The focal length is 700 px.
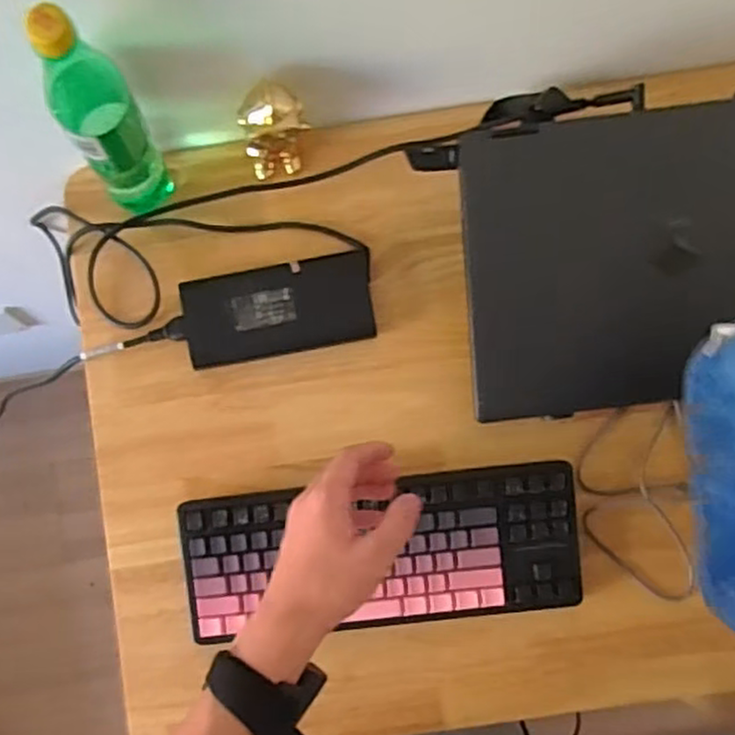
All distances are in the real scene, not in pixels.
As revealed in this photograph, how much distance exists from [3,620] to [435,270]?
121.9 centimetres

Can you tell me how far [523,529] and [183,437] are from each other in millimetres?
333

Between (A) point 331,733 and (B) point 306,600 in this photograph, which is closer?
(B) point 306,600

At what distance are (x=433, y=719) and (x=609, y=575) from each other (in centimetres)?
21.4

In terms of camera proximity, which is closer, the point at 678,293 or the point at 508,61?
the point at 678,293

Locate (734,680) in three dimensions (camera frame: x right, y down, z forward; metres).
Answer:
(0.338, 0.293, 0.633)

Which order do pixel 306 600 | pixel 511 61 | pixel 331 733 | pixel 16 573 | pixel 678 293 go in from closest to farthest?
pixel 306 600
pixel 331 733
pixel 678 293
pixel 511 61
pixel 16 573

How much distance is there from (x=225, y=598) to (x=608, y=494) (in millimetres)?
370

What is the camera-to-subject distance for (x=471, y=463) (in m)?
0.681

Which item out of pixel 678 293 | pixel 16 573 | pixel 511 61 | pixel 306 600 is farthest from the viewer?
pixel 16 573

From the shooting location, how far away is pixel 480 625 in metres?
0.638

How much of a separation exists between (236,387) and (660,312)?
398 millimetres

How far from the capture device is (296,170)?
28.90 inches

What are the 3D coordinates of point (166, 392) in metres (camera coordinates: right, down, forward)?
(-0.198, 0.028, 0.669)

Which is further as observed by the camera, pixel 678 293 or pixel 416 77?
pixel 416 77

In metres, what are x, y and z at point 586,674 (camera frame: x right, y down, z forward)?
(0.202, 0.288, 0.626)

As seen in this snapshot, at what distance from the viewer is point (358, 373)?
2.271ft

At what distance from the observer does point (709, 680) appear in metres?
0.632

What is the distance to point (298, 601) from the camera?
399 mm

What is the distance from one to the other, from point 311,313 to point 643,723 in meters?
0.719

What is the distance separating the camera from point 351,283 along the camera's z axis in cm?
68.4

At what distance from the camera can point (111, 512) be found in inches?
25.56

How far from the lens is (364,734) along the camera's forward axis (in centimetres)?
60.7
